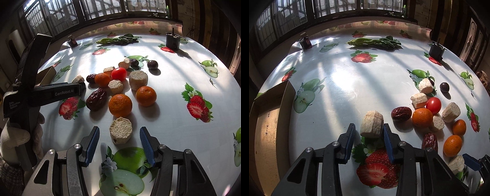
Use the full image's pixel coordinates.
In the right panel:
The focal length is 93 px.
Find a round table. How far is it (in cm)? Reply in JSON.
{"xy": [342, 84], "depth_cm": 17.6}
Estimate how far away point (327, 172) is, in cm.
4.4
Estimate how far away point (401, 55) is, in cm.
25.1
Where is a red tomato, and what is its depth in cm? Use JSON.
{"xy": [433, 105], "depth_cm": 11.9}
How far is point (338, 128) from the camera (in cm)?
12.6
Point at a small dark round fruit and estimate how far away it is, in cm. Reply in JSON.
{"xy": [444, 87], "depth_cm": 15.5}
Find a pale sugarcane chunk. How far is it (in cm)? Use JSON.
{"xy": [372, 124], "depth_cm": 10.8}
